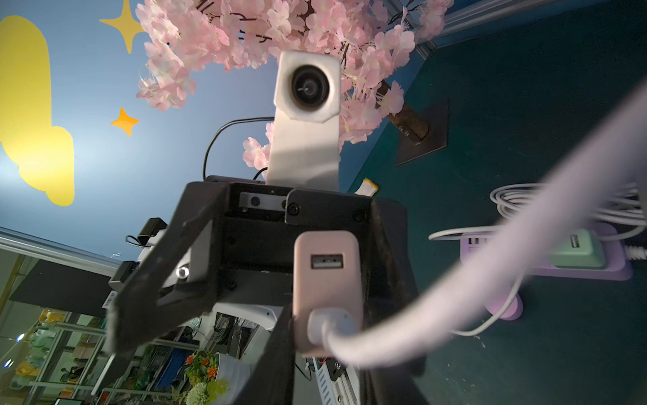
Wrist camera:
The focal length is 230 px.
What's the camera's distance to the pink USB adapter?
It's 0.090 m away.
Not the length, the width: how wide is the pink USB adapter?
My estimate is 0.026 m.
